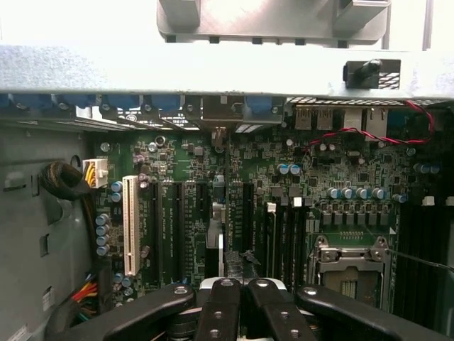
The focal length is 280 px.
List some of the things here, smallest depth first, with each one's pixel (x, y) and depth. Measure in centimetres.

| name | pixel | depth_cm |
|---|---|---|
| black cable bundle | [60, 179] | 18.7 |
| gray plastic part | [42, 264] | 18.9 |
| white power connector | [101, 170] | 22.9 |
| white PCI slot | [130, 206] | 23.7 |
| blue capacitor | [294, 170] | 24.0 |
| blue capacitor | [117, 186] | 24.1 |
| blue capacitor | [116, 197] | 24.1 |
| black memory slot | [178, 188] | 24.1 |
| blue capacitor | [102, 230] | 24.3 |
| blue capacitor | [103, 219] | 24.4 |
| blue capacitor | [101, 241] | 24.4 |
| black memory slot | [202, 194] | 24.4 |
| blue capacitor | [101, 251] | 24.5 |
| black memory slot | [247, 202] | 24.6 |
| black memory slot | [154, 221] | 24.7 |
| blue capacitor | [126, 281] | 24.7 |
| blue capacitor | [118, 277] | 24.7 |
| black memory slot | [300, 218] | 24.8 |
| gray plastic part | [318, 19] | 25.3 |

